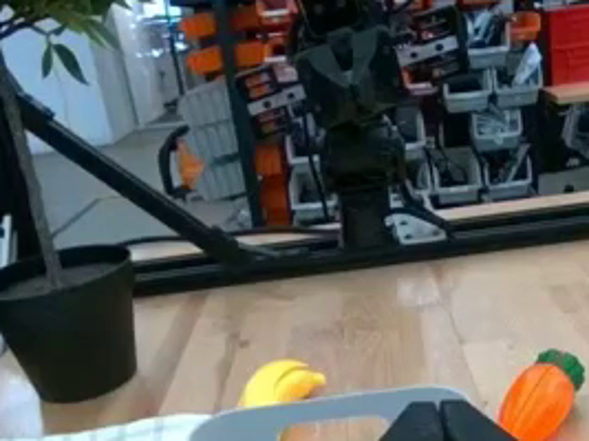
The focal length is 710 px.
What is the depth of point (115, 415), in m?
0.513
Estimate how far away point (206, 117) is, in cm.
270.7
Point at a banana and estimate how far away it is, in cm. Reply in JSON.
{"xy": [285, 380], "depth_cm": 46.6}
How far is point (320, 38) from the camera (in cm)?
56.3
